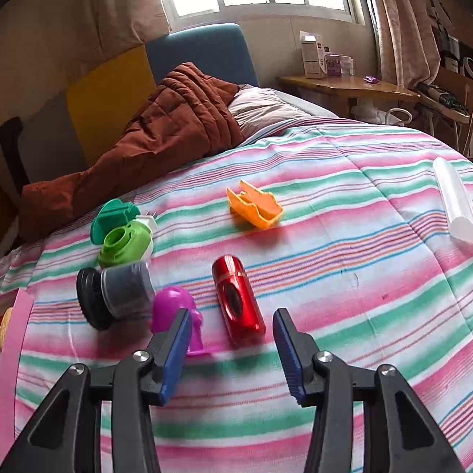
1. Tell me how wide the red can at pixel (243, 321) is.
25 millimeters
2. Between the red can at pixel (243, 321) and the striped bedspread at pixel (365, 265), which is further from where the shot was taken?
the striped bedspread
